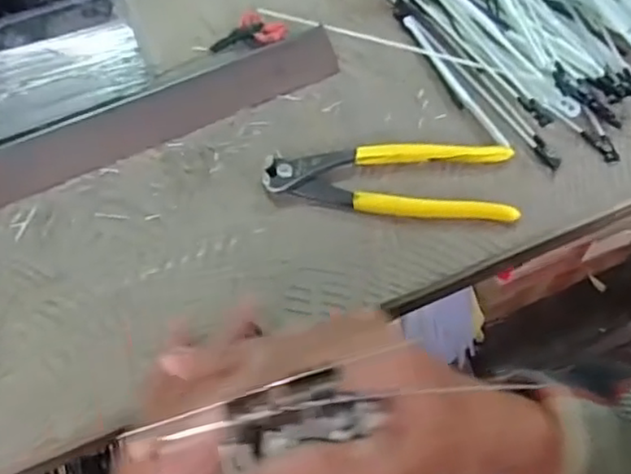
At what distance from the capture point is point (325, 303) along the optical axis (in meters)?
0.40

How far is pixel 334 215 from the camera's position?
1.407 ft

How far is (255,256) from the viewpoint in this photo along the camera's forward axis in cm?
41.8

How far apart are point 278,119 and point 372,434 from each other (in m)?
0.30

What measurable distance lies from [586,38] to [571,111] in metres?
0.07

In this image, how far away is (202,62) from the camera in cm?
51.0

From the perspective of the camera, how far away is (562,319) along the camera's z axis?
1260mm

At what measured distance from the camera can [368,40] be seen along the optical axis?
0.51 metres

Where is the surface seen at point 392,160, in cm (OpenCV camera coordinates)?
(5.5, -5.3, 43.9)

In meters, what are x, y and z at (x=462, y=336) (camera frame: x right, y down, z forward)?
(0.228, 0.149, 0.982)

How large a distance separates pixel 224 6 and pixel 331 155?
0.19m

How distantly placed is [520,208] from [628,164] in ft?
0.29

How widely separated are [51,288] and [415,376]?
0.901 feet

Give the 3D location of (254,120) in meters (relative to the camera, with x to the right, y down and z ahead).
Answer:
(-0.040, -0.085, 0.474)

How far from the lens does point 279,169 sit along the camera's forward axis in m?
0.43

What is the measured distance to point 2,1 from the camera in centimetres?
52.8

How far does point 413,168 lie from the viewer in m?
0.44
